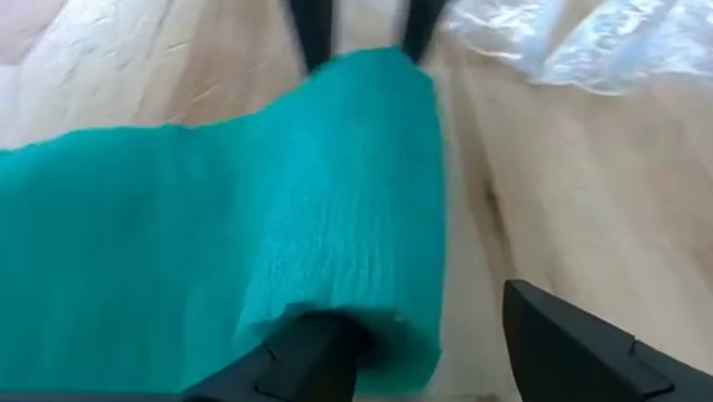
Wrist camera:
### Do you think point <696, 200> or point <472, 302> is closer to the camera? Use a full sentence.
In this photo, of point <696, 200> and point <472, 302>, the one closer to the camera is point <472, 302>.

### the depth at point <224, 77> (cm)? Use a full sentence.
The distance between the lens and point <224, 77> is 19.8 cm.

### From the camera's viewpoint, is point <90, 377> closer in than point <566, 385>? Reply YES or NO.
NO.

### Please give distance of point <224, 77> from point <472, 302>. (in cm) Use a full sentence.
The real-world distance between point <224, 77> and point <472, 302> is approximately 13.4 cm.

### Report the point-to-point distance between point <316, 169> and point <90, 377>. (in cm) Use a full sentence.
Point <316, 169> and point <90, 377> sit about 7.2 cm from each other.

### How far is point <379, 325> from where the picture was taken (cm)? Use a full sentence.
The depth of point <379, 325> is 9.1 cm.

